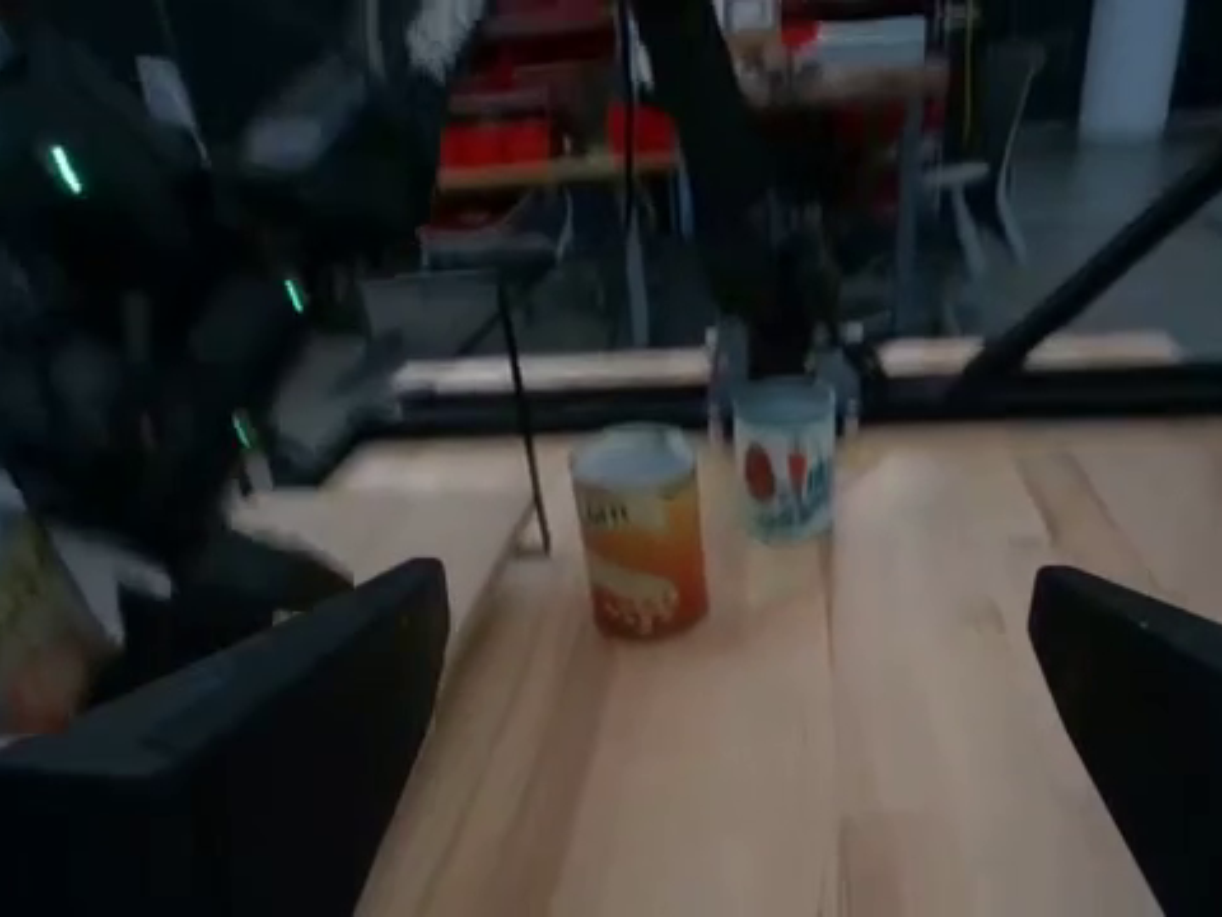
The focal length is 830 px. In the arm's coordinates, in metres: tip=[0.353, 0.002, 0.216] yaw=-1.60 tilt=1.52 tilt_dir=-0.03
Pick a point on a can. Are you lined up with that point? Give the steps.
Can: at (637, 459)
Spot straight below the gripper: below the picture
Error right in the picture ≈ -0.043 m
Error up in the picture ≈ 0.304 m
Picture right, in the arm's axes = (cos(yaw), sin(yaw)) = (cos(-1.60), sin(-1.60)) = (-0.029, -1.000)
Picture up, in the arm's axes = (-sin(yaw), cos(yaw)) = (1.000, -0.029)
Move = error right × picture right + error up × picture up = -0.043 × (-0.029, -1.000) + 0.304 × (1.000, -0.029) = (0.305, 0.034) m
Goal = tip + move = (0.353, 0.002) + (0.305, 0.034) = (0.658, 0.036) m
Length of the move = √(0.305² + 0.034²) = 0.307 m
Lined up (within 0.02 m)? 0.307 ≥ 0.02, so no
